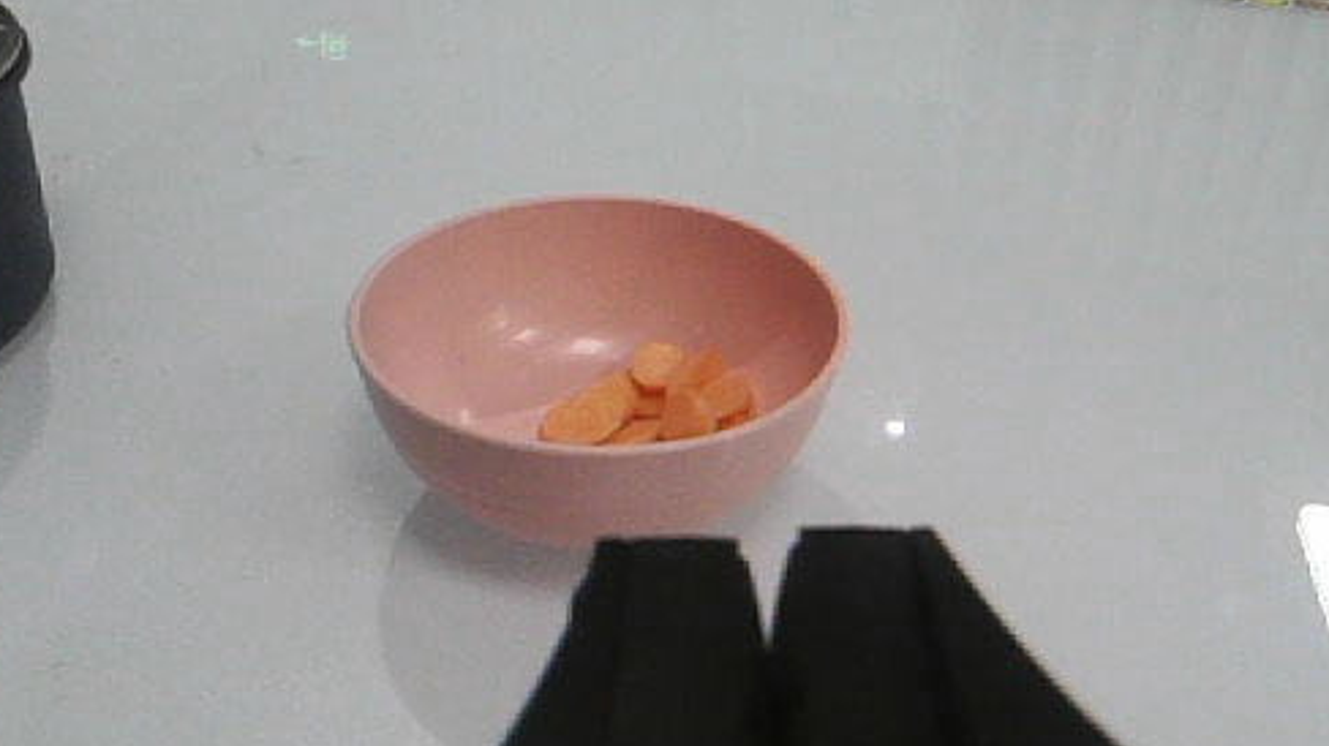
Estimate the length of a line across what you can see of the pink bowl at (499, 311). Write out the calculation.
Real size ~ 12.9 cm
Edges: (370, 392), (843, 341)
Size in the image = sqrt((843 - 370)**2 + (392 - 341)**2) = 476 px
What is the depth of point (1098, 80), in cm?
70.6
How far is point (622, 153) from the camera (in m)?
0.589
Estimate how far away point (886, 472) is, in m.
0.404
